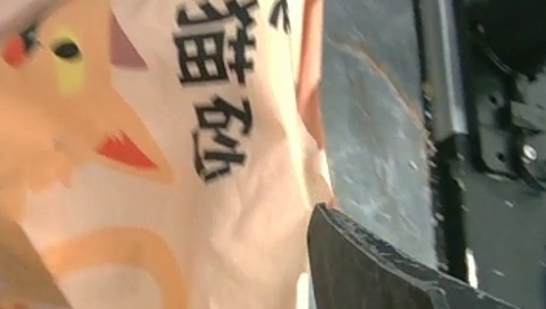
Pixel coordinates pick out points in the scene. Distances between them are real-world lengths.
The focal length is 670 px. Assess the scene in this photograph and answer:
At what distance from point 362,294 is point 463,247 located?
0.34 metres

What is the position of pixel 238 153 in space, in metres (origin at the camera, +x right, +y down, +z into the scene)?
(-0.011, 0.000, 0.196)

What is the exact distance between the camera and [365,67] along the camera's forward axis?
17.82 inches

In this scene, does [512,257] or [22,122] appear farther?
[512,257]

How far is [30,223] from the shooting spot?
21.7cm

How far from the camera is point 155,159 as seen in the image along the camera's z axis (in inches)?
8.13

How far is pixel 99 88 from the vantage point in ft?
0.71

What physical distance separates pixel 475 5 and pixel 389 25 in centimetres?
6.9

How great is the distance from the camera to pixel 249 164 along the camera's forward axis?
19.5 centimetres

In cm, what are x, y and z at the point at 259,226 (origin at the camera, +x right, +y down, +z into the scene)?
(-0.5, 2.0, 19.1)

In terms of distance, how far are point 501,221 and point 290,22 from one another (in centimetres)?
29.8

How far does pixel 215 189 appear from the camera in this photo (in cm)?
19.6

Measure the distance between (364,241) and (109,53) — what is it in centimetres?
12.5

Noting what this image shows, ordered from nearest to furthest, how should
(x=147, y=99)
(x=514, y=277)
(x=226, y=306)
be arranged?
(x=226, y=306), (x=147, y=99), (x=514, y=277)

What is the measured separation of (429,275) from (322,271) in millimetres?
33

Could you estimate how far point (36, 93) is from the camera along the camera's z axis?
0.22 meters

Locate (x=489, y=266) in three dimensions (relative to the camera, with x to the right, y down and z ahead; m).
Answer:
(0.131, 0.070, 0.448)

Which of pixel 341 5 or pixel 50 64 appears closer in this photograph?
pixel 50 64

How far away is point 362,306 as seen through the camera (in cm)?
11.7

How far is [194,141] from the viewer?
202 millimetres

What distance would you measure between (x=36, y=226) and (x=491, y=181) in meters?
0.33

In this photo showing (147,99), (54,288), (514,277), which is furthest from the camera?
(514,277)
